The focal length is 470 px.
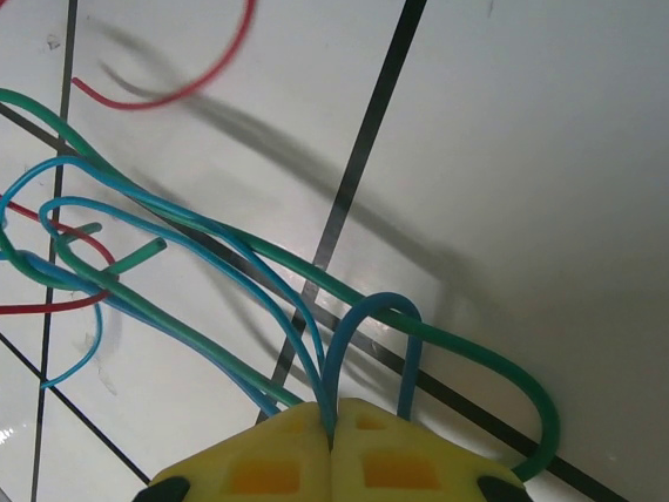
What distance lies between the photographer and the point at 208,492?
2.35 inches

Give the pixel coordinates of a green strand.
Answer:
[279, 256]

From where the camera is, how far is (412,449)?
71 millimetres

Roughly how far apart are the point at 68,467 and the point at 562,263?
20.8cm

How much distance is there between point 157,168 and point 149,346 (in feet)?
0.19

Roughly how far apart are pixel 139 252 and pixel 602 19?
4.78 inches

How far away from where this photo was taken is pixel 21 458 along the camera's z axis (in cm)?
21.2

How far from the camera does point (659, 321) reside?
0.08 meters

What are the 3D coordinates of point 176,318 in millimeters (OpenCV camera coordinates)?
(-47, 20, 135)

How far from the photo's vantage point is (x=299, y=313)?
11.2 cm

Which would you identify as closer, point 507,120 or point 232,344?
point 507,120

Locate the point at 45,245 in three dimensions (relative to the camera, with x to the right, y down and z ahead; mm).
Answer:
(-104, -2, 163)

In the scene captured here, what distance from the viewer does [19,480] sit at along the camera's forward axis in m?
0.22

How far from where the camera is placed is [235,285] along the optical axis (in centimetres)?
12.1

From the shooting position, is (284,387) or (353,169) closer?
(353,169)

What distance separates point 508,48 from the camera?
0.258 feet

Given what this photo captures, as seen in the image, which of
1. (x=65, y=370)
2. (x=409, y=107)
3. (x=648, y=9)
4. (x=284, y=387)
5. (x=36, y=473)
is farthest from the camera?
(x=36, y=473)

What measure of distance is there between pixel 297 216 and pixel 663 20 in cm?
7.3
